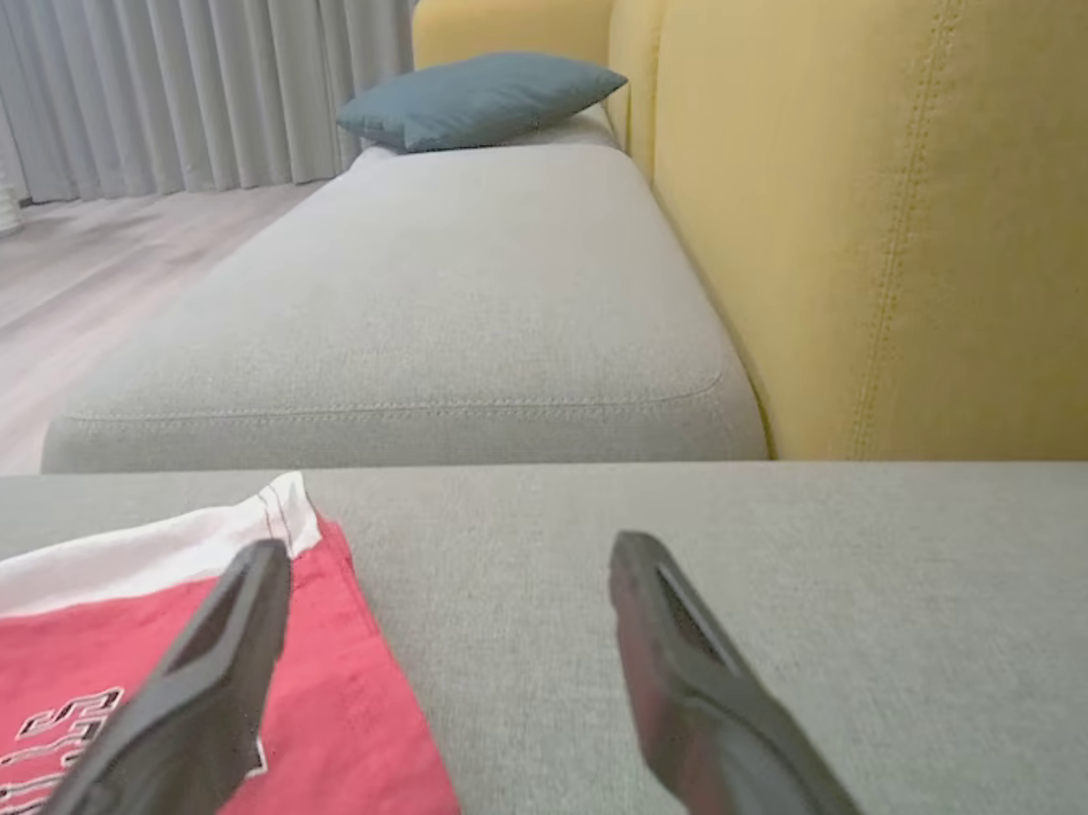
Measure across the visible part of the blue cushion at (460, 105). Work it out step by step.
True size ≈ 55.4 cm
Edges: (350, 131), (613, 71)
Size in pixels = √((613 - 350)² + (131 - 71)²) = 270 px
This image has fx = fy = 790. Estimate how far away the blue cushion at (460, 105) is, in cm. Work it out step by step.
Depth = focal length × true size / size in pixels = 790 × 55.4 / 270 = 162.1 cm
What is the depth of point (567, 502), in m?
0.350
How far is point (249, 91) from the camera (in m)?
3.461
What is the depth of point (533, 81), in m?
1.552
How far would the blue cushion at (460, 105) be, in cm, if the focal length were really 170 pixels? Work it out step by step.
Depth = focal length × true size / size in pixels = 170 × 55.4 / 270 = 34.9 cm
